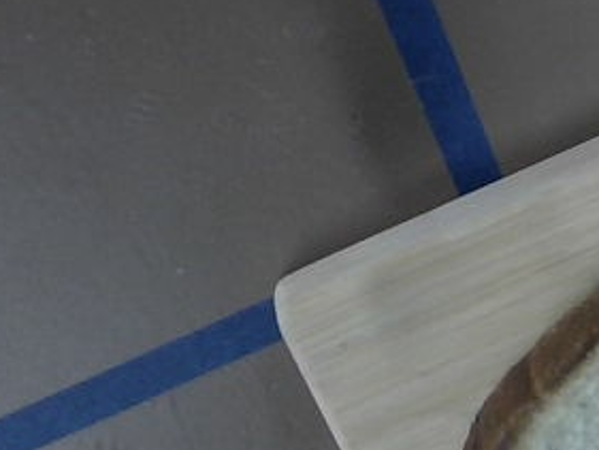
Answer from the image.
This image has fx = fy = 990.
Find the distance between the spot at [508, 295] and the camera. In cm, please. Tell me briefly. Depth: 19.6 cm.
What depth would a depth sensor at the camera report for the spot at [438, 150] in cm? Answer in a sentence. I'd estimate 20.1 cm.
How far does the spot at [546, 126] lie from the point of view of this shot in cm? Tell me briefly. Estimated at 20.0 cm.
I'd like the distance from the camera to the spot at [342, 7]. In cm, please. Tell me briefly. 19.2 cm, roughly.
Estimate how far from the lens the spot at [371, 408] is. In cm, please. Answer in a sentence. That's 20.3 cm.
distance from camera to the spot at [463, 310] in cm? Tell me briefly. Close to 19.7 cm.
I'd like the distance from the camera to the spot at [75, 143]. In cm, please. Answer in a sentence. I'd estimate 19.9 cm.
